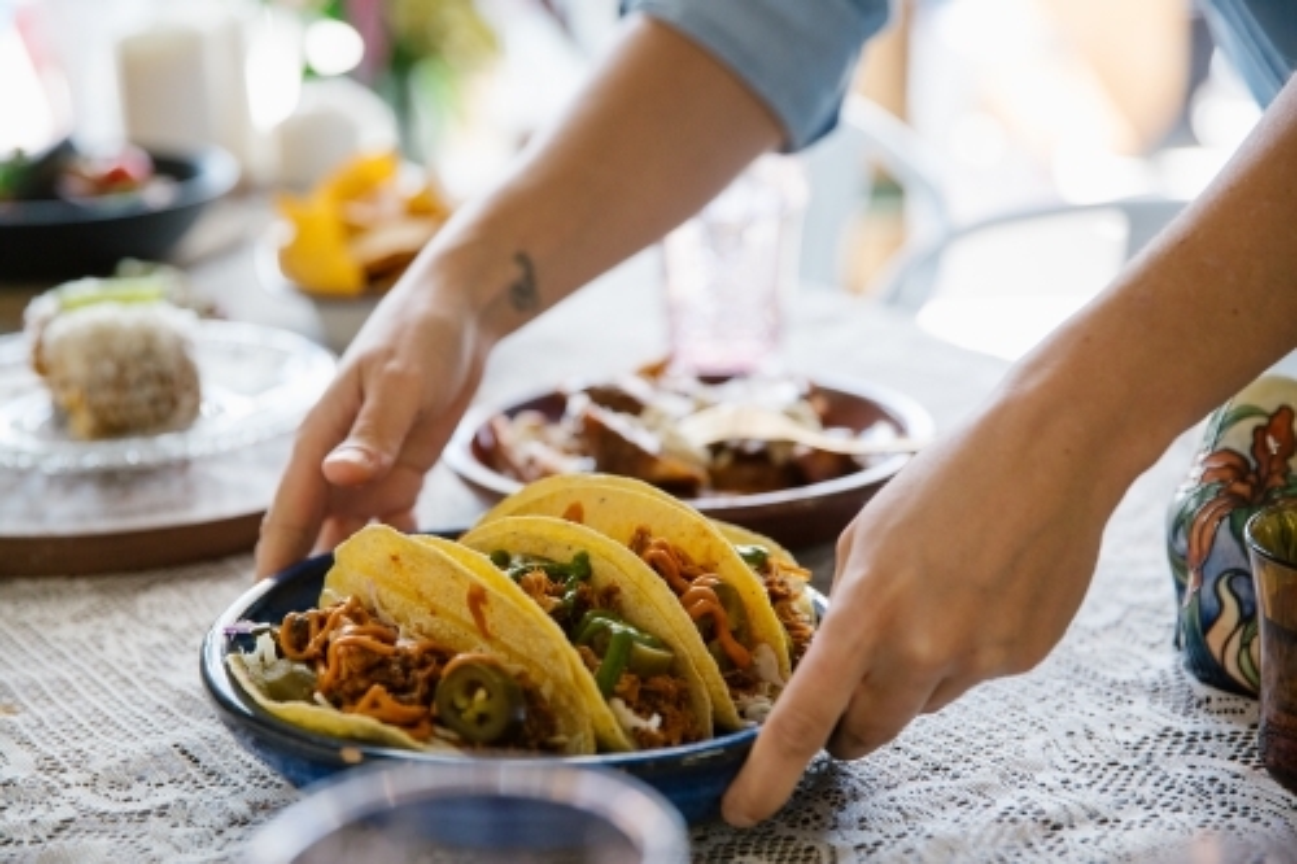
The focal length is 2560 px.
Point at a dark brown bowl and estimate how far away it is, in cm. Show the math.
Position in the image: (740, 509)
Edge pixels: (444, 457), (901, 463)
Span in pixels = √((901 - 444)² + (463 - 457)²) = 457 px
Actual span ≈ 19.6 cm
Depth = focal length × actual span / span in pixels = 2560 × 19.6 / 457 = 109.8 cm
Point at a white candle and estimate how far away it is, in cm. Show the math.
Position in the image: (167, 86)
Edge pixels: (156, 24), (175, 149)
Span in pixels = √((175 - 156)² + (149 - 24)²) = 126 px
Actual span ≈ 10.2 cm
Depth = focal length × actual span / span in pixels = 2560 × 10.2 / 126 = 207.2 cm
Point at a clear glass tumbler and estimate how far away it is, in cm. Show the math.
Position in the image: (735, 271)
Edge pixels: (701, 374), (774, 156)
Span in pixels = √((774 - 701)² + (374 - 156)²) = 230 px
Actual span ≈ 13.1 cm
Depth = focal length × actual span / span in pixels = 2560 × 13.1 / 230 = 145.8 cm
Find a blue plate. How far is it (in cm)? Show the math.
Position in the image: (330, 753)
Edge pixels: (201, 660), (730, 779)
Span in pixels = √((730 - 201)² + (779 - 660)²) = 542 px
Actual span ≈ 17.6 cm
Depth = focal length × actual span / span in pixels = 2560 × 17.6 / 542 = 83.1 cm
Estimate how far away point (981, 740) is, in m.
0.939
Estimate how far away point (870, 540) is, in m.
0.843
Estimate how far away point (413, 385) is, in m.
1.070
